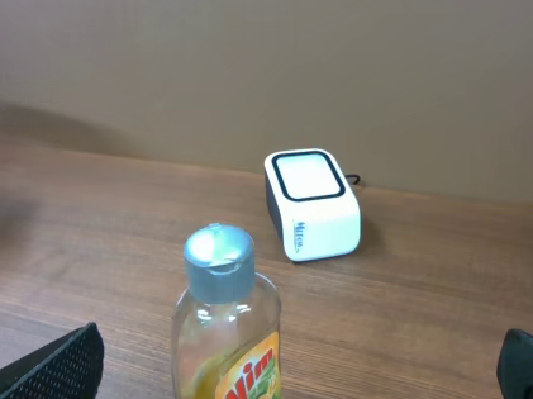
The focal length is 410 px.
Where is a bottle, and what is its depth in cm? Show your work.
Location: (224, 345)
Endpoints: (172, 326), (278, 325)
Apparent span = sqrt((278 - 172)^2 + (326 - 325)^2) = 106 px
Actual span: about 5.2 cm
Distance from the camera = focal length * actual span / apparent span = 410 * 5.2 / 106 = 20.1 cm
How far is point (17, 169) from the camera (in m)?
0.694
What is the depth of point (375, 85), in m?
0.570
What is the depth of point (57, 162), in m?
0.720
